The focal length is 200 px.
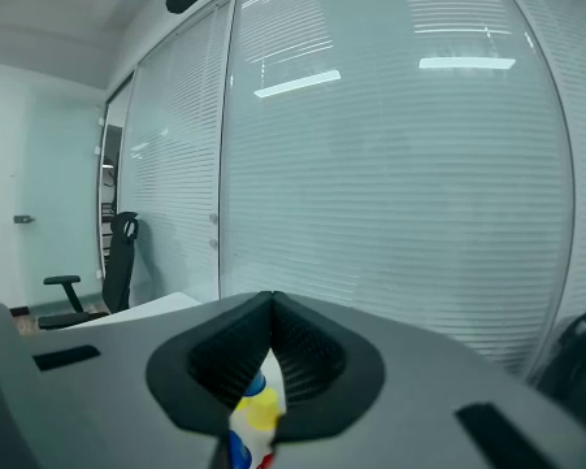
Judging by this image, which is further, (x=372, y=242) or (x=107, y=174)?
(x=107, y=174)

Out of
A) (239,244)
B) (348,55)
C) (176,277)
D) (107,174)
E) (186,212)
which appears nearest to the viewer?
(348,55)

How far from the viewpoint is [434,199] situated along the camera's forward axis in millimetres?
417

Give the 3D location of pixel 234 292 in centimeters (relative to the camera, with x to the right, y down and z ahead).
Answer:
(-20.7, 21.6, 69.2)

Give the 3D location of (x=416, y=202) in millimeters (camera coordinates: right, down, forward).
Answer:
(299, -69, 436)

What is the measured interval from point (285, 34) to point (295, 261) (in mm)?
779

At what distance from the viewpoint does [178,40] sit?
69.4cm

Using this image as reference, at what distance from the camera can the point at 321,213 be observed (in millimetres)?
535

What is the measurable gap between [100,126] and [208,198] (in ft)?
6.710

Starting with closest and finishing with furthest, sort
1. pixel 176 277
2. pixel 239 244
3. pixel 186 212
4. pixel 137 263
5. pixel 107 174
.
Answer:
pixel 239 244
pixel 186 212
pixel 176 277
pixel 137 263
pixel 107 174

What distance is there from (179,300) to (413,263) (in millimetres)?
823

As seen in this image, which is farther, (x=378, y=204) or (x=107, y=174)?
(x=107, y=174)

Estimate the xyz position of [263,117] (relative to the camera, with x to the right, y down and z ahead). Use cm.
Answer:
(-9.2, -37.7, 55.8)

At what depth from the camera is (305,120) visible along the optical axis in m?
0.506

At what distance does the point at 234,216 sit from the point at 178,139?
498mm

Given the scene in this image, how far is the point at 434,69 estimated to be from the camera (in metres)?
0.343

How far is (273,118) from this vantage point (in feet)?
1.788

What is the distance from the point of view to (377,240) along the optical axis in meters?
0.489

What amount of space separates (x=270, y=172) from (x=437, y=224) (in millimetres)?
472

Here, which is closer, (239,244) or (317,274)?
(317,274)

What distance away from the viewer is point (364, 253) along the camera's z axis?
0.508 meters

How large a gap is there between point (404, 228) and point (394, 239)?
3.8 centimetres

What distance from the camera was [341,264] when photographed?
53.7 cm
